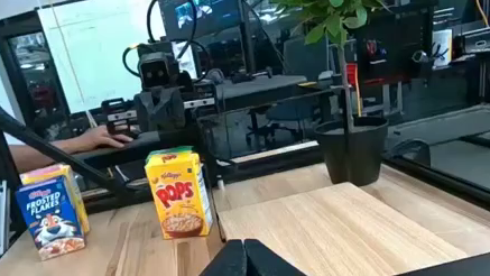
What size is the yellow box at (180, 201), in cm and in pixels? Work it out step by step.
True size ≈ 13.3 cm
Edges: (169, 149), (188, 236)
Size in the image = √((188 - 169)² + (236 - 149)²) = 89 px
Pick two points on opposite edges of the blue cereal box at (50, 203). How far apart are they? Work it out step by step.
True size ≈ 13.9 cm
Edges: (40, 171), (66, 252)
Size in the image = √((66 - 40)² + (252 - 171)²) = 85 px
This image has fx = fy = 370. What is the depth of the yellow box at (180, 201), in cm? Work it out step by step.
Depth = focal length · true size / size in the image = 370 · 13.3 / 89 = 55.3 cm
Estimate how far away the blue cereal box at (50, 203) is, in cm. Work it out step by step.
Depth = focal length · true size / size in the image = 370 · 13.9 / 85 = 60.5 cm
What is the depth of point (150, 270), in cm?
49.9
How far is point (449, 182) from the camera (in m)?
0.541
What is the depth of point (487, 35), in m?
2.825
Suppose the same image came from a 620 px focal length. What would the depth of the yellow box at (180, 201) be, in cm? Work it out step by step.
Depth = focal length · true size / size in the image = 620 · 13.3 / 89 = 92.7 cm
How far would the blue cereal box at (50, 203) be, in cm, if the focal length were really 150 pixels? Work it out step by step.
Depth = focal length · true size / size in the image = 150 · 13.9 / 85 = 24.5 cm
